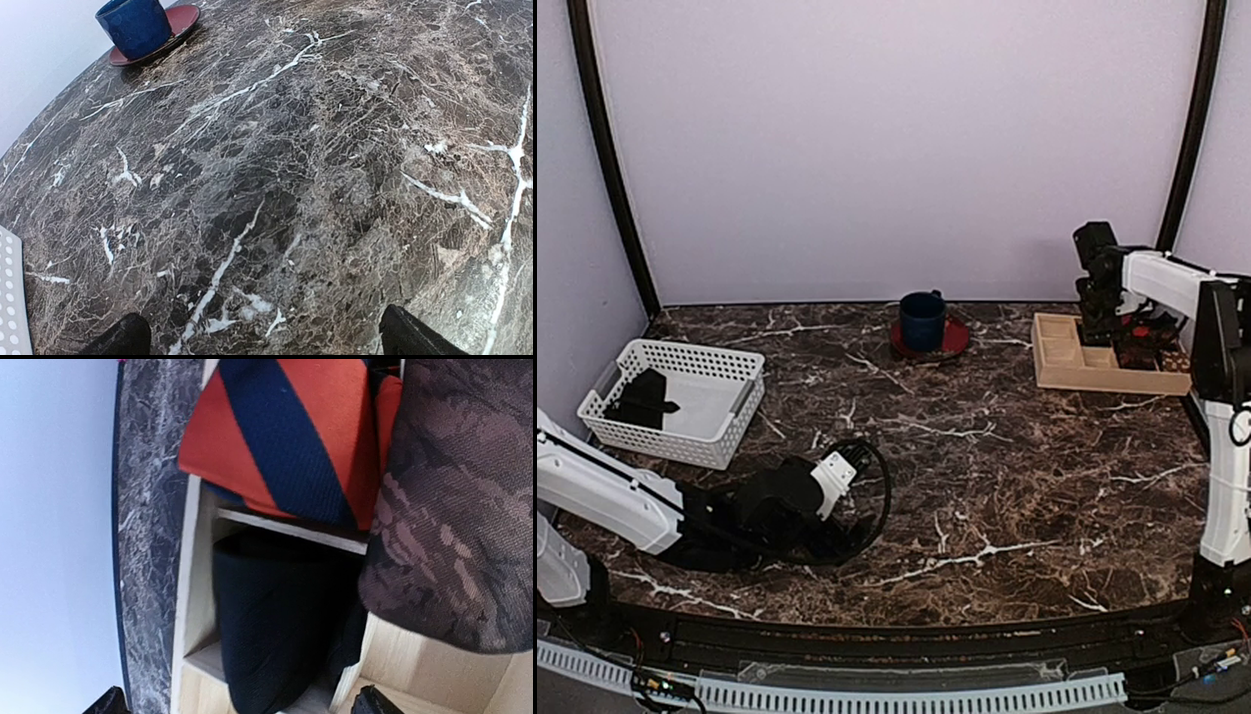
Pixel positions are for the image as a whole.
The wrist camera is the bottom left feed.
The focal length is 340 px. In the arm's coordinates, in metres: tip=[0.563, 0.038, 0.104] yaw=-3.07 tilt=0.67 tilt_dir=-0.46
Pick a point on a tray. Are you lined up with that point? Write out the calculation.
Tray: at (192, 595)
Spot straight below the gripper: (286, 668)
Error right in the picture ≈ -0.052 m
Error up in the picture ≈ 0.018 m
Picture right, in the arm's axes = (cos(yaw), sin(yaw)) = (cos(-3.07), sin(-3.07)) = (-0.997, -0.072)
Picture up, in the arm's axes = (-sin(yaw), cos(yaw)) = (0.072, -0.997)
Move = error right * picture right + error up * picture up = -0.052 * (-0.997, -0.072) + 0.018 * (0.072, -0.997) = (0.053, -0.014) m
Target = tip + move = (0.563, 0.038) + (0.053, -0.014) = (0.616, 0.024) m
Distance to move = sqrt(0.053^2 + (-0.014)^2) = 0.055 m
Lined up (within 0.02 m)? 0.055 >= 0.02, so no
